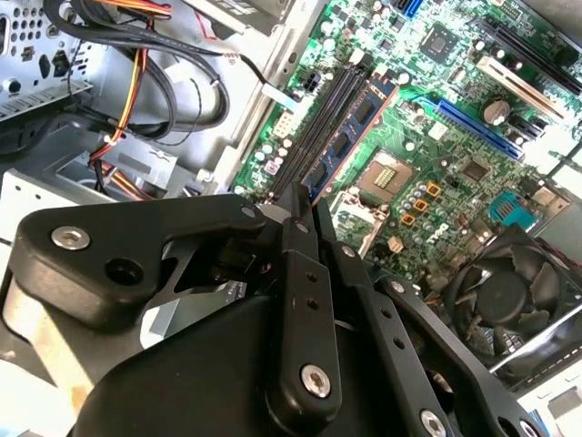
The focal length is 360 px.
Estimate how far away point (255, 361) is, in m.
0.070
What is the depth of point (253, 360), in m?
0.070
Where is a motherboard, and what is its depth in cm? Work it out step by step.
Location: (437, 109)
Endpoints: (299, 57), (546, 184)
Apparent size = √((546 − 299)² + (184 − 57)²) = 278 px
Real size ≈ 23.9 cm
Distance from the camera = focal length × real size ÷ apparent size = 360 × 23.9 ÷ 278 = 30.9 cm
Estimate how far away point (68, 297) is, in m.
0.064
